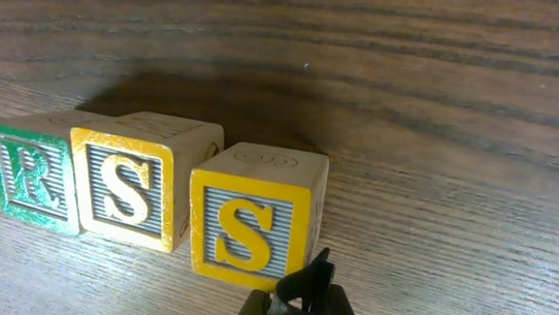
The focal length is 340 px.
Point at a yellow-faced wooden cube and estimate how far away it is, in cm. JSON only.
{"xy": [259, 185], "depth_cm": 7.8}
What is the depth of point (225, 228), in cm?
8.4
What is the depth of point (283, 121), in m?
0.103
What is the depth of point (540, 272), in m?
0.097
